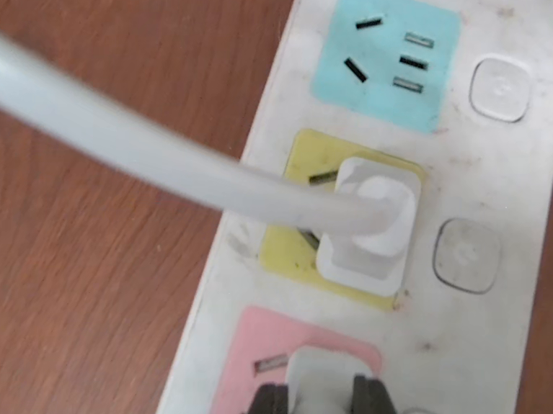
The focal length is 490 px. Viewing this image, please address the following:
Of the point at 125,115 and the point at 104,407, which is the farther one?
the point at 104,407

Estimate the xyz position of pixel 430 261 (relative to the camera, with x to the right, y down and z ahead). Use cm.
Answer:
(3.6, 1.1, 11.2)

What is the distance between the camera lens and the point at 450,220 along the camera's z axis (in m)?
0.113

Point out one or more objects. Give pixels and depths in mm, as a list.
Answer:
- white power strip [538,161]: 113 mm
- white plug [322,370]: 107 mm

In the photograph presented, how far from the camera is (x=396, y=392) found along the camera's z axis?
0.109 m

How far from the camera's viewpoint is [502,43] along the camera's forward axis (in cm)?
11.7

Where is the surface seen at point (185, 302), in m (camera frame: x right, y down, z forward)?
(-0.025, 0.024, 0.148)

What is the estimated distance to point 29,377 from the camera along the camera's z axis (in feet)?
0.491

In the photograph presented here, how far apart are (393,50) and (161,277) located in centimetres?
9.0

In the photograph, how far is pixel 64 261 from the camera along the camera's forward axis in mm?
153

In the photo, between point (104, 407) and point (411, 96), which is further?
point (104, 407)

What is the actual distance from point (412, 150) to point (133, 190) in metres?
0.086

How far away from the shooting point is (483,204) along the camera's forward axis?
11.3cm

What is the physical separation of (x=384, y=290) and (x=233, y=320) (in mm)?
34

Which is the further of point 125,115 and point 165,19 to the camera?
point 165,19

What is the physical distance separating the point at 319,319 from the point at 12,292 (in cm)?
9.4

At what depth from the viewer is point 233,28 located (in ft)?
0.517

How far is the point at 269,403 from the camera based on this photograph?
91mm
